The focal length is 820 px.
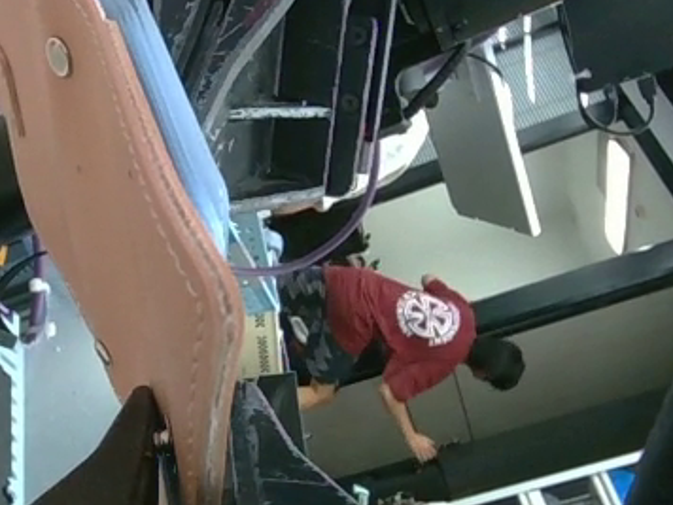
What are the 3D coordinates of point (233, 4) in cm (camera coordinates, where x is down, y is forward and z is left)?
(-5.9, 19.7, 2.5)

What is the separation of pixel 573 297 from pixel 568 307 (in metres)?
0.059

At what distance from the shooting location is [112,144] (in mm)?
122

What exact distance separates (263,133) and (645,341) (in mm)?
4691

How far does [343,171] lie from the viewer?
23.4cm

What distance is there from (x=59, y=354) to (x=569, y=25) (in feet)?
2.153

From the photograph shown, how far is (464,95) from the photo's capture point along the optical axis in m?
1.066

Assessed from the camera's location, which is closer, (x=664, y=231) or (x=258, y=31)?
(x=258, y=31)

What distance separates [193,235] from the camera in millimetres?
112

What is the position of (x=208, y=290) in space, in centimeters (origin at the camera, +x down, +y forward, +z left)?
(0.5, 11.0, 1.8)

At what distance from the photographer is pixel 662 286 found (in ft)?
14.626

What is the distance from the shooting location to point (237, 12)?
0.197m

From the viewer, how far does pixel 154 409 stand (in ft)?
0.408

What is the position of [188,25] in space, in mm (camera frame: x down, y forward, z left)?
(-55, 198, 37)

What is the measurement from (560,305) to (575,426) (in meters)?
0.685

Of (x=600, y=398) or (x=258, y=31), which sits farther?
(x=600, y=398)

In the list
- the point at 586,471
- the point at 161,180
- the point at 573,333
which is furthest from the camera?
the point at 573,333

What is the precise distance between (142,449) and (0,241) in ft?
1.074

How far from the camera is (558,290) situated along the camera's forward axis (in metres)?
4.540

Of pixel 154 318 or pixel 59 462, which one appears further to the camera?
pixel 59 462

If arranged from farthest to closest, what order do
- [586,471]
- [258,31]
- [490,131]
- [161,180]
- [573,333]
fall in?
[573,333], [586,471], [490,131], [258,31], [161,180]

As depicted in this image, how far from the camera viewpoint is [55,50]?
12.8 centimetres

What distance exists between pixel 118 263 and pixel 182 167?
22 mm
